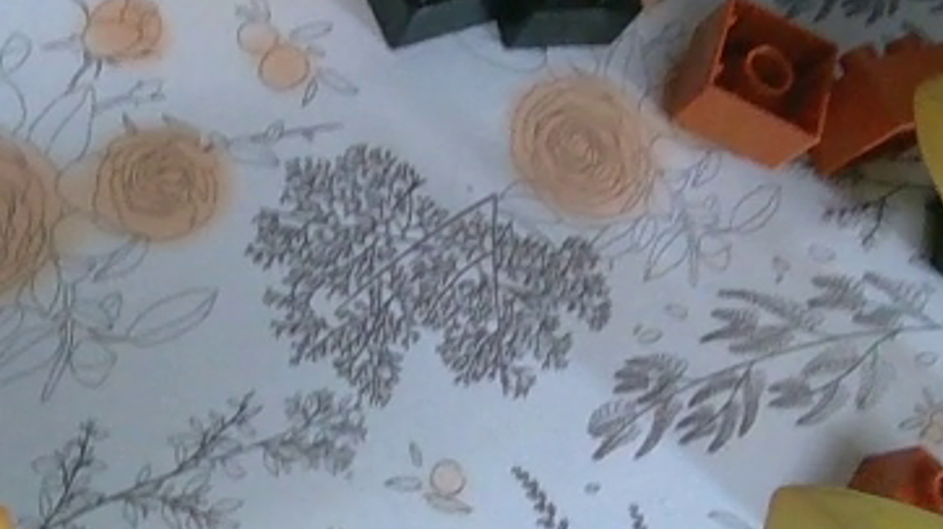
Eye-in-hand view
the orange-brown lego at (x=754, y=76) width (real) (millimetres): 36
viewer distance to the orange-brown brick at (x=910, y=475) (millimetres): 224
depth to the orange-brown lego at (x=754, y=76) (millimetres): 252
